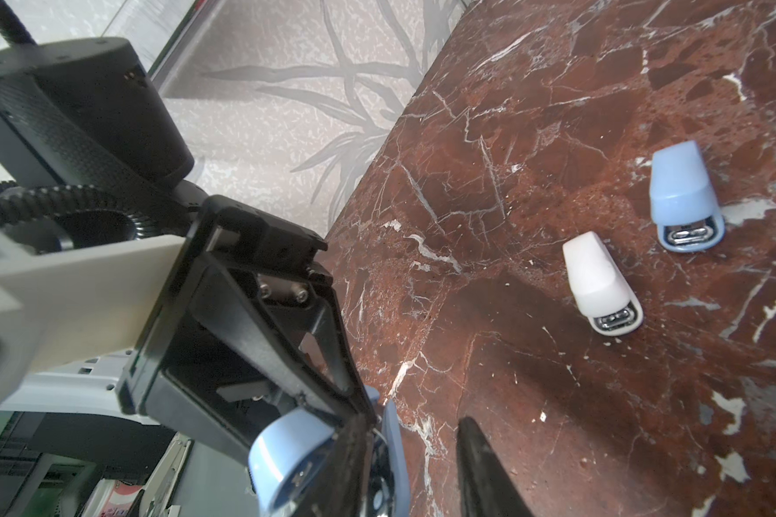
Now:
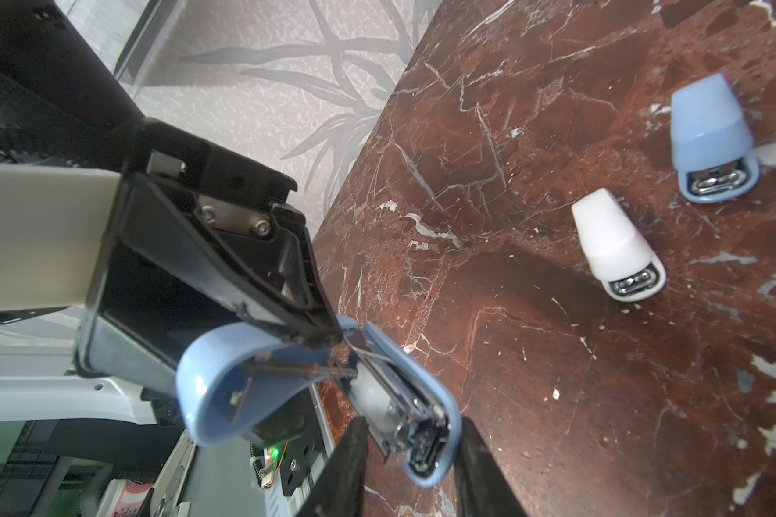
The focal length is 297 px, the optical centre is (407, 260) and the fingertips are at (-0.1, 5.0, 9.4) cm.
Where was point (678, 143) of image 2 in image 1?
[655, 200]
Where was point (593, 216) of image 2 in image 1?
[581, 258]
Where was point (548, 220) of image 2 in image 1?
[542, 254]
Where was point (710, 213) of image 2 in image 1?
[683, 261]
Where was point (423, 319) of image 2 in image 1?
[422, 337]
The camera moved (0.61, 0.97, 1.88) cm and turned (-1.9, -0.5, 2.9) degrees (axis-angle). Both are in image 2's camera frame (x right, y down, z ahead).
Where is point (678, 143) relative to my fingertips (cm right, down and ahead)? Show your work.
Same point in image 1: (655, 200)
Lens distortion: small
With the camera's turn undone = (655, 200) rotated by (1.9, 0.5, -2.9) degrees = (658, 176)
Shift in y = 176 − 143 = 33 px
Pixels from centre = 176 − 260 = -84 px
Depth = (focal length × move down − pixels from centre × move ahead) ÷ shift = (297 × 0.97 − (-84) × 1.88) ÷ 33 = (288.09 − (-157.92)) ÷ 33 = 446.01 ÷ 33 = 13.5 cm
Right of the camera ≈ 12.4 cm
Down from the camera ≈ -5.0 cm
Offset = (right, down, depth) − fingertips = (12.4, -5.0, 13.5) − (-0.1, 5.0, 9.4) = (12.5, -10.0, 4.1) cm
If I closed now, would that point be between the fingertips? no
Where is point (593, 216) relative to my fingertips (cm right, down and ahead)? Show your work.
Same point in image 1: (581, 258)
Lens distortion: small, but non-square pixels can throw off triangulation
Depth ≈ 16.3 cm
Right of the camera = (x − centre x) × depth ÷ focal length = (593 − 407) × 16.3 ÷ 297 = 10.2 cm
Down from the camera = (y − centre y) × depth ÷ focal length = (216 − 260) × 16.3 ÷ 297 = -2.4 cm
Offset = (right, down, depth) − fingertips = (10.2, -2.4, 16.3) − (-0.1, 5.0, 9.4) = (10.3, -7.4, 6.9) cm
If I closed now, would that point be between the fingertips? no
